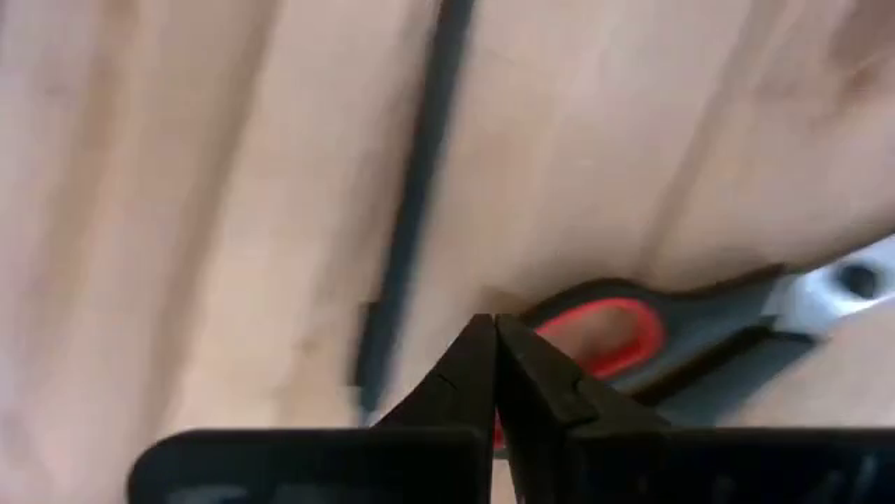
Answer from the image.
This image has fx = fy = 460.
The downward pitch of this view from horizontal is 77°.
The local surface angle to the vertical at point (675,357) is 66°.
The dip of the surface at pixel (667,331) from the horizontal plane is 4°.
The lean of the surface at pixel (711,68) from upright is 90°.
